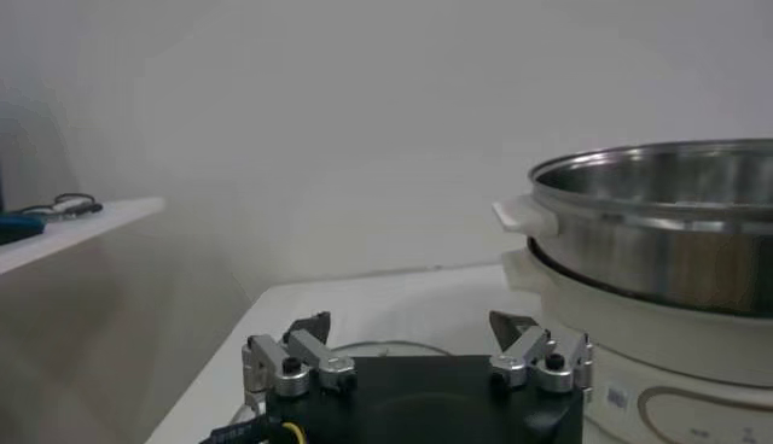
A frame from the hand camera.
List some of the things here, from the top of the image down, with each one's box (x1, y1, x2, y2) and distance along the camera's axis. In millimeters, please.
stainless steel steamer pot: [494, 139, 773, 317]; 247 mm
black cable: [8, 193, 103, 222]; 585 mm
white wall shelf: [0, 198, 165, 275]; 453 mm
blue object: [0, 215, 45, 245]; 445 mm
white electric cooker: [502, 249, 773, 444]; 279 mm

